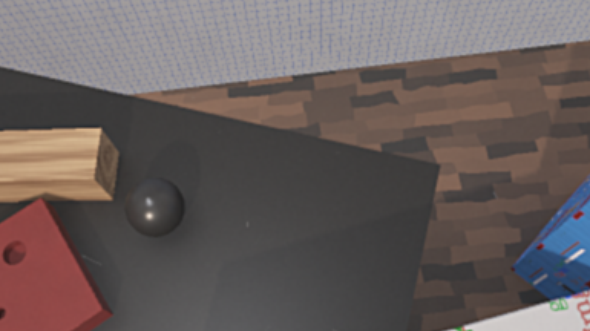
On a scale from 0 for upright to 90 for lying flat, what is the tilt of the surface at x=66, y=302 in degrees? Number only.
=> 90
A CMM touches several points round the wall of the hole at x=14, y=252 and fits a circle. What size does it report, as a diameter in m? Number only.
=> 0.017
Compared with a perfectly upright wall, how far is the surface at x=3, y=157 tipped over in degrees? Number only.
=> 90
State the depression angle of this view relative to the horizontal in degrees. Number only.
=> 66
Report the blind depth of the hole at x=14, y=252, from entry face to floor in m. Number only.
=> 0.009
